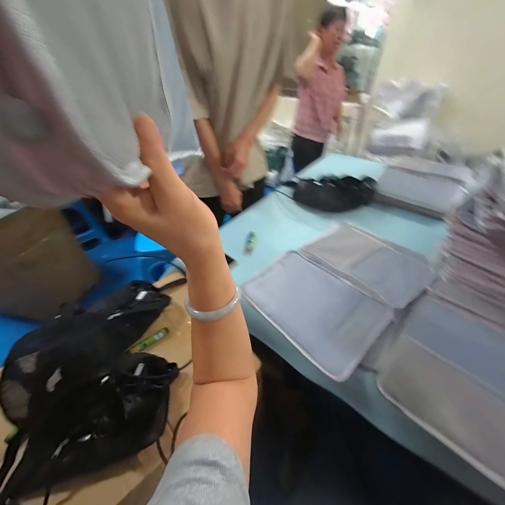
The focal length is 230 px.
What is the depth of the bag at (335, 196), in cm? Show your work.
Opposite edges: (282, 184), (376, 184)
Actual span ≈ 42.3 cm
Span in the image = 376 - 282 = 94 px
Distance from the camera = focal length · actual span / span in the image = 230 · 42.3 / 94 = 103.5 cm
